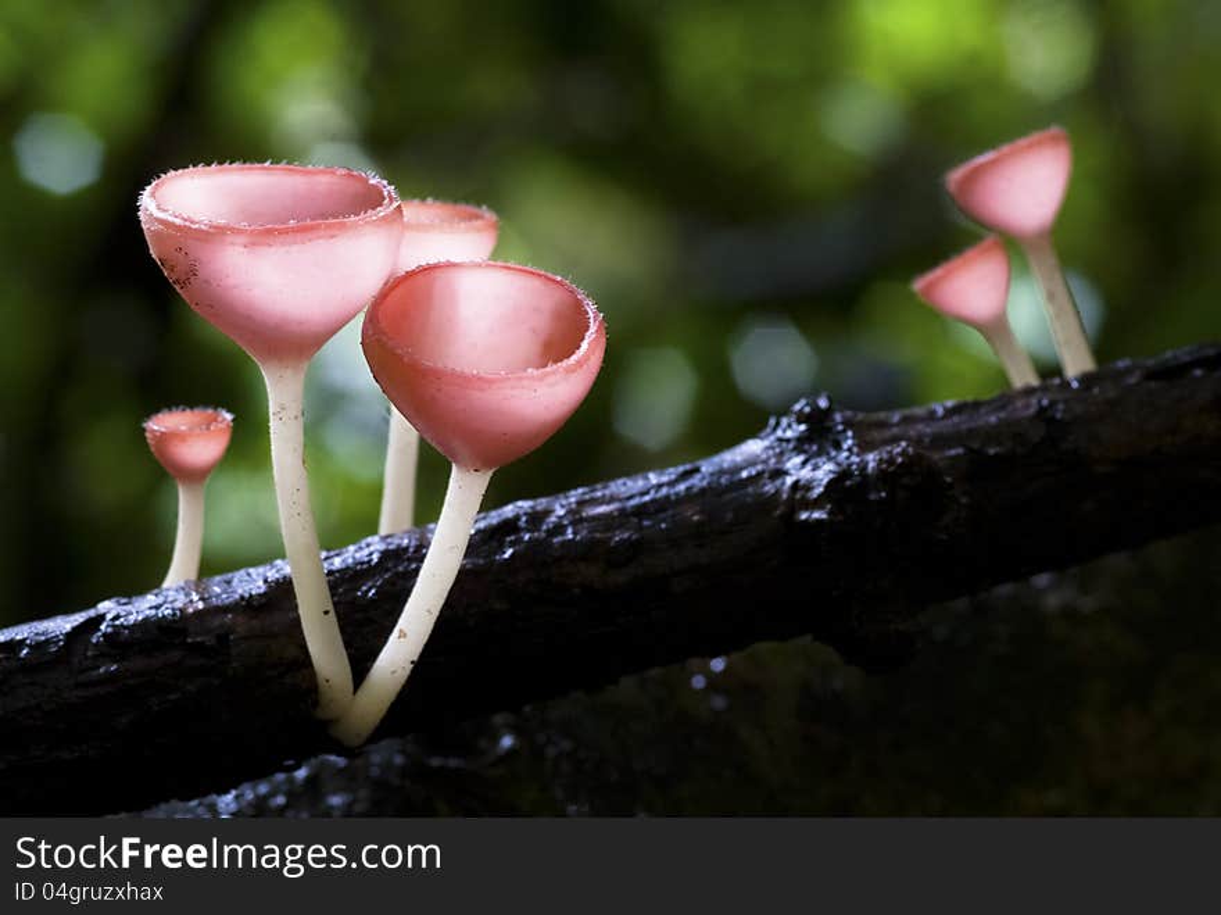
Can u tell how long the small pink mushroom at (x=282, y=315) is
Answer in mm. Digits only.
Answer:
39
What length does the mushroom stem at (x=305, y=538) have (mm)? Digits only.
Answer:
27
